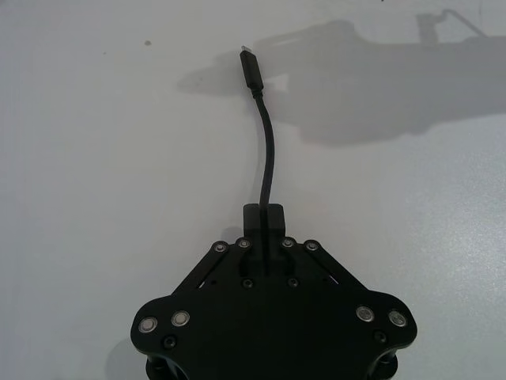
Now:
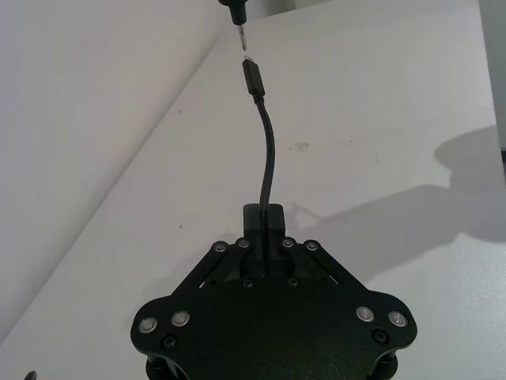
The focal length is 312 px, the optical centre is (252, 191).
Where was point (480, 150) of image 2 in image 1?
out of view
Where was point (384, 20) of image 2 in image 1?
out of view
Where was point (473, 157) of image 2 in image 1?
out of view
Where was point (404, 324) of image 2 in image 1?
on the gripper
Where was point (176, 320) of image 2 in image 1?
on the gripper
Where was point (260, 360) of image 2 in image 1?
on the gripper
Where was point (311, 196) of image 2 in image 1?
[376, 41]
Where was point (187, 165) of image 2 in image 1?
out of view
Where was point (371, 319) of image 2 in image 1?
on the gripper
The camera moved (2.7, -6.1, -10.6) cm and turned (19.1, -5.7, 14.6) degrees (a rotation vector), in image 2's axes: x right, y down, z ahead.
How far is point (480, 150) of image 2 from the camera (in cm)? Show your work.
Match in image 1: out of view, so can't triangulate
Depth by eye ≈ 31.7 cm
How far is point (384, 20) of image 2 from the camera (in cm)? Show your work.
Match in image 1: out of view, so can't triangulate
Depth by eye ≈ 55.8 cm
